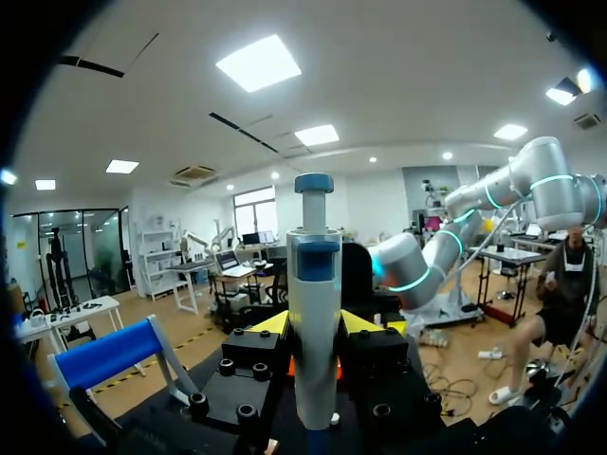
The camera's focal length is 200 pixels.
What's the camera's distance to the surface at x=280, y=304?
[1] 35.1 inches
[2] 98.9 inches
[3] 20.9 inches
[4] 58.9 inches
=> 4
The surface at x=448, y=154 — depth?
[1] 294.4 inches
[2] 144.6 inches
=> 2
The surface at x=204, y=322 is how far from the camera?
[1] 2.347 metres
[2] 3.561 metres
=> 1
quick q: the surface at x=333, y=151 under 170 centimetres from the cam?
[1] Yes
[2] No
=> 2
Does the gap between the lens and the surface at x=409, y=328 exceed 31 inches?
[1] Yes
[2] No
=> 1
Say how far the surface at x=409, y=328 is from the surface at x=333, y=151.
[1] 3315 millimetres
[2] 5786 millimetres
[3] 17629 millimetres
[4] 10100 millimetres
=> 1
